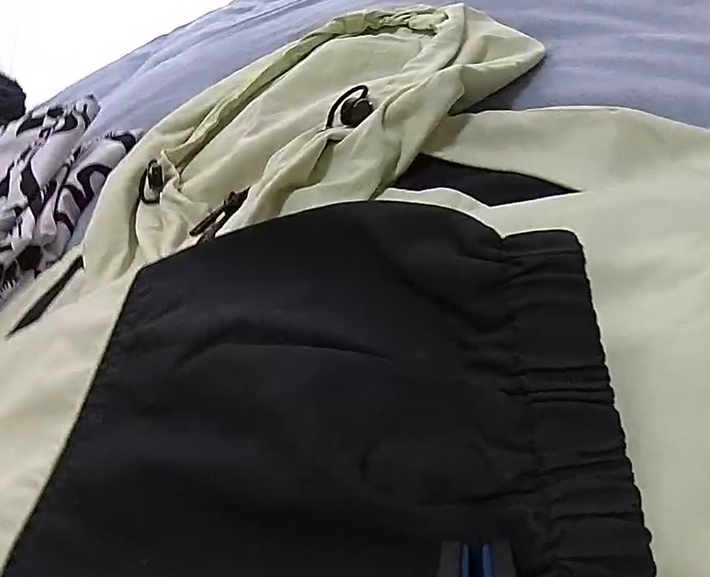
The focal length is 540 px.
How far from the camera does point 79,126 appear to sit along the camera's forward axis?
41.3 cm

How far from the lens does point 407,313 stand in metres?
0.160

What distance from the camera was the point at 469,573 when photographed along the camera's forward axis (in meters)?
0.092

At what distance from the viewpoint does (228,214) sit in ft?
0.888

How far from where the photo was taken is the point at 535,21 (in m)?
0.365

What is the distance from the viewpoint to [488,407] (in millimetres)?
129

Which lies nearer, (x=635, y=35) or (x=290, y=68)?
(x=635, y=35)

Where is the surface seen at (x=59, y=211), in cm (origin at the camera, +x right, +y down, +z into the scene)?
(-23.3, -7.2, 37.3)

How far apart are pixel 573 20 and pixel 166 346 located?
360 mm

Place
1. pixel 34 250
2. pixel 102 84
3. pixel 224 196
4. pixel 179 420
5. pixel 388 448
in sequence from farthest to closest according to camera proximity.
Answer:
pixel 102 84, pixel 34 250, pixel 224 196, pixel 179 420, pixel 388 448

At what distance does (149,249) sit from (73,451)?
120 mm

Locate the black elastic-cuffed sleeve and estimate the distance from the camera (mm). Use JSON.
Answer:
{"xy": [314, 426], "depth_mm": 138}

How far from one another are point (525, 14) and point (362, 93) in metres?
0.206

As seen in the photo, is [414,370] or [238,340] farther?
[238,340]

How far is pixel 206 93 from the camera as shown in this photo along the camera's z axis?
0.397m

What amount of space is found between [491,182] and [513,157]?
1.8 cm

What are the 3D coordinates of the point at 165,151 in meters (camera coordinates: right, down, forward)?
(-0.126, -0.094, 0.330)

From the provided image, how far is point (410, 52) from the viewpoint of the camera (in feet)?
1.092
